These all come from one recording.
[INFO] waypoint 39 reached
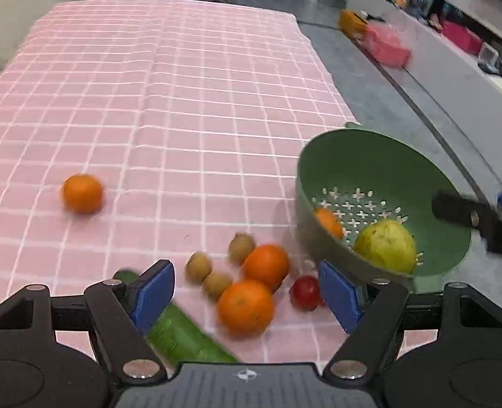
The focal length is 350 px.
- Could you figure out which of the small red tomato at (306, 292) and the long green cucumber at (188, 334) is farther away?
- the small red tomato
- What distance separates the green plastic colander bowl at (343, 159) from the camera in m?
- 0.40 meters
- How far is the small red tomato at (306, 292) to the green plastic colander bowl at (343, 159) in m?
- 0.17 meters
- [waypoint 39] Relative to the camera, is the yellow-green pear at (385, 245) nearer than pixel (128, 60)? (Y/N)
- Y
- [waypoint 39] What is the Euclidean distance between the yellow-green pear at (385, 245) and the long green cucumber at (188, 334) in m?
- 0.19 meters
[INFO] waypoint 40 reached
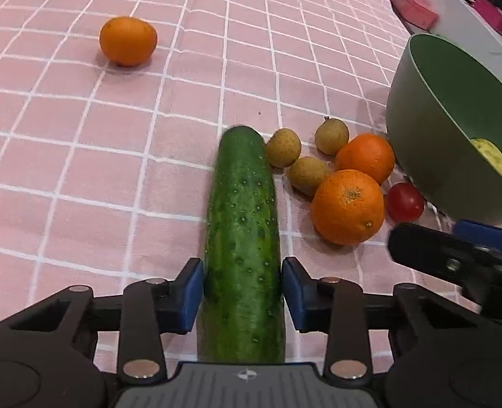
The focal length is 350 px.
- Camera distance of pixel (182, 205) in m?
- 0.20 meters
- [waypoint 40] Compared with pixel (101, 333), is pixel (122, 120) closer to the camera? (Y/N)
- N
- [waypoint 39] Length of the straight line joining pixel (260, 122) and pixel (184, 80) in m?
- 0.15 meters
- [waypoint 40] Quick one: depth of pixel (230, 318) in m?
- 0.13 meters
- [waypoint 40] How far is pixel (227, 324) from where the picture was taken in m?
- 0.13 meters
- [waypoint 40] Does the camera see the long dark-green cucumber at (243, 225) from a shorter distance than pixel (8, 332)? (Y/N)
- N
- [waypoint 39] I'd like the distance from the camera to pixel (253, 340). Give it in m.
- 0.29 meters
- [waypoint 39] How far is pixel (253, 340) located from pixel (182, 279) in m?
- 0.08 meters
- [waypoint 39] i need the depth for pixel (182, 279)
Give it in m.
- 0.32 meters
